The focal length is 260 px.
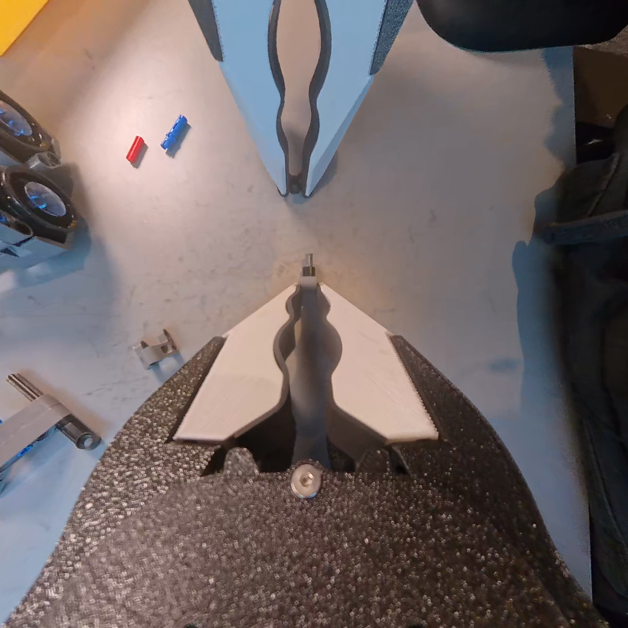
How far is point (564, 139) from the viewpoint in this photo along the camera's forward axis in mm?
192

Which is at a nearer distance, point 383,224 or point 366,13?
point 366,13

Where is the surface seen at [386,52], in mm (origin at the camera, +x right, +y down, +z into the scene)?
(29, -106, 107)

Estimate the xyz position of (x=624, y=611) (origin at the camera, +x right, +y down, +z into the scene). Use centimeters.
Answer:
(16.0, 15.3, 13.6)

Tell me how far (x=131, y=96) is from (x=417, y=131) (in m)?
0.185

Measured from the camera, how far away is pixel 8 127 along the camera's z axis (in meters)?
0.120

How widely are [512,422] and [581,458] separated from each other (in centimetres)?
4.6

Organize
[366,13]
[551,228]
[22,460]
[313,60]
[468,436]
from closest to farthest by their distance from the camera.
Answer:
[468,436] → [366,13] → [22,460] → [551,228] → [313,60]

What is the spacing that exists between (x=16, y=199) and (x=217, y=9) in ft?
0.356

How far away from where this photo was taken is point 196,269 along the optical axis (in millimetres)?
151

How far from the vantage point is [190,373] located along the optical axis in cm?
8.1

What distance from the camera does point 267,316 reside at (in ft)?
0.353

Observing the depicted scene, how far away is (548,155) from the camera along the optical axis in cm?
18.8

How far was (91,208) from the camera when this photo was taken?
0.493 ft

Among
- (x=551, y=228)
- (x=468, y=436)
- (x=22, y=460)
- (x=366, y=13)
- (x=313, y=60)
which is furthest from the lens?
(x=313, y=60)

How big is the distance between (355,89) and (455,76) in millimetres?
136

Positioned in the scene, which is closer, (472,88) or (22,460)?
(22,460)

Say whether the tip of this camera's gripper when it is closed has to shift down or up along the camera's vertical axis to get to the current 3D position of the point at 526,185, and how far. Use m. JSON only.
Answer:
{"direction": "up", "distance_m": 0.075}

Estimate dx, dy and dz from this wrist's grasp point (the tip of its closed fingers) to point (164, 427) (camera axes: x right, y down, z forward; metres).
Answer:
(-0.037, 0.043, -0.087)

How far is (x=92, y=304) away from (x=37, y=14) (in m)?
0.190

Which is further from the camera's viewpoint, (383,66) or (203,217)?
(383,66)

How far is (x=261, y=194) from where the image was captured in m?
0.162

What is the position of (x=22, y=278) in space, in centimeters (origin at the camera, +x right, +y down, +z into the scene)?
(-15.6, -1.9, 14.1)

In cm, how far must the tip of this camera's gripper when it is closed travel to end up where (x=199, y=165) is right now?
10.4

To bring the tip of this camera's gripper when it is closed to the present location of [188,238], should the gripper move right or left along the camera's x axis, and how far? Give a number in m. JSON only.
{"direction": "left", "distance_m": 0.073}

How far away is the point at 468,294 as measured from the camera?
6.53 inches

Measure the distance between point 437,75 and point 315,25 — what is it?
9.4 centimetres
